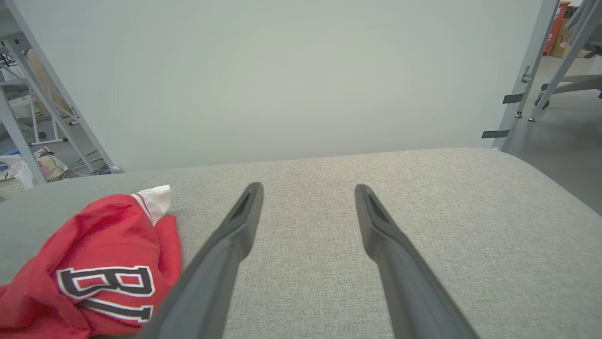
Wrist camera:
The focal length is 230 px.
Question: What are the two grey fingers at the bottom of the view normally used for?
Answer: They're gripper fingers, used for grasping and holding objects.

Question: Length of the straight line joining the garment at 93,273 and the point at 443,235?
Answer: Around 33.3 centimeters.

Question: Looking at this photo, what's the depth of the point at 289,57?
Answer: Approximately 52.8 centimeters.

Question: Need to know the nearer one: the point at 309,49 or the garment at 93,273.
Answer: The garment at 93,273, by the look of it.

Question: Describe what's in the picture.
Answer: Two grey gripper fingers reach over a light grey textured surface with a crumpled red cloth item with black-and-white lettering at the left, a plain pale panel behind, and metal frames off to the sides.

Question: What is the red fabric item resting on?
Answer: It's lying on the light grey textured surface.

